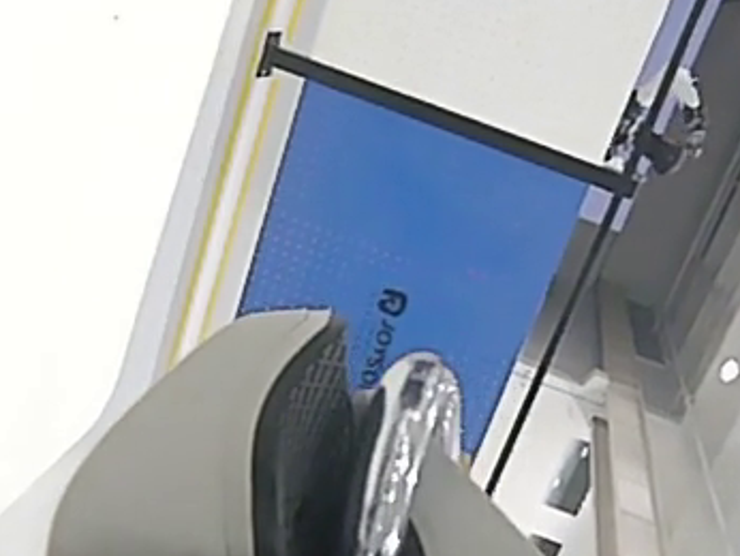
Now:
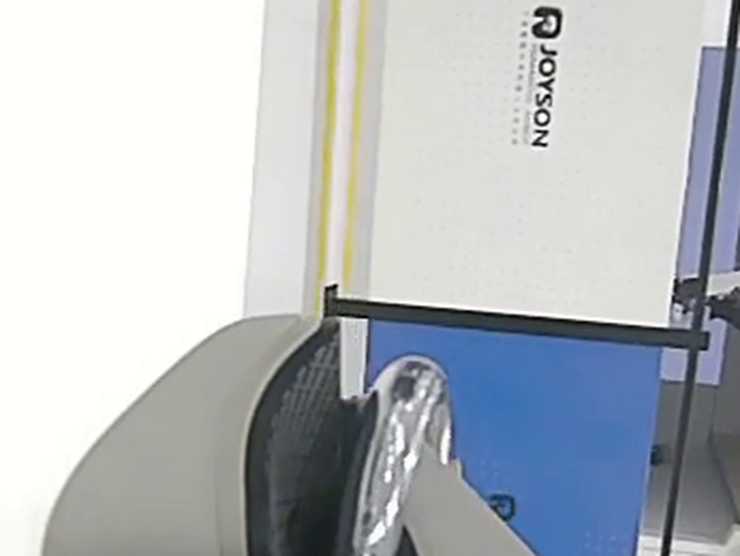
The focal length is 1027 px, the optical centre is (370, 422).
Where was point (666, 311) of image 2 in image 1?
[603, 149]
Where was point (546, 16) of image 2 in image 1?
out of view
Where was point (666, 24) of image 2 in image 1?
out of view
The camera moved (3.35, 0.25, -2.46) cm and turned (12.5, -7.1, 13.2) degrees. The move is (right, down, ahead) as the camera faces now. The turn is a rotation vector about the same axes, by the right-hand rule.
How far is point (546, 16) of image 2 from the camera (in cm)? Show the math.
Same point in image 1: out of view, so can't triangulate
Estimated depth ≈ 279.2 cm
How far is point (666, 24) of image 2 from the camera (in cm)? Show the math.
Same point in image 1: out of view, so can't triangulate
Estimated depth ≈ 271.7 cm
